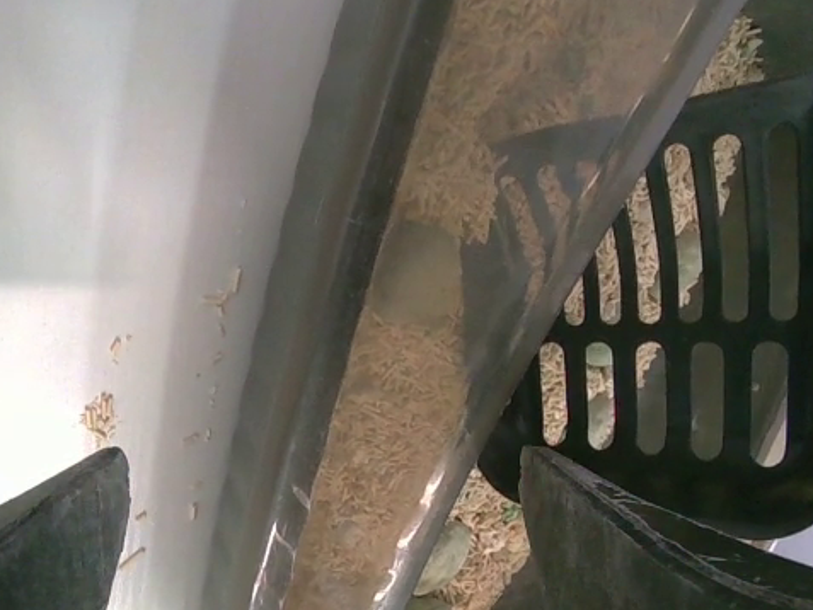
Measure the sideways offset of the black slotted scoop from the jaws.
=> Roughly 10.6 centimetres right for the black slotted scoop.
